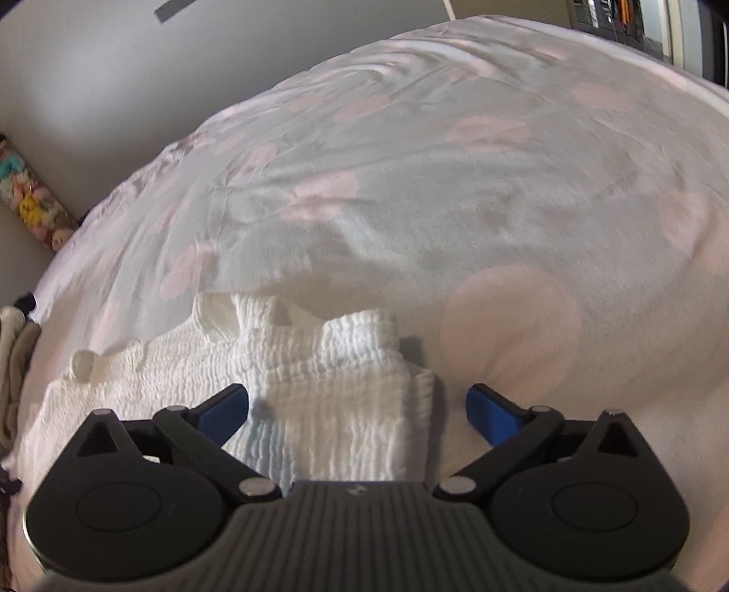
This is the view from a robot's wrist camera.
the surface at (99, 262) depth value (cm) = 47.1
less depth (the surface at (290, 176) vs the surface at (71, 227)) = surface at (290, 176)
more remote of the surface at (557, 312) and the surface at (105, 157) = surface at (105, 157)
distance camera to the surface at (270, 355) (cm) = 14.3
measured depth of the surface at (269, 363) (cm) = 14.2
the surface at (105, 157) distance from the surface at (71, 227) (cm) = 53.7
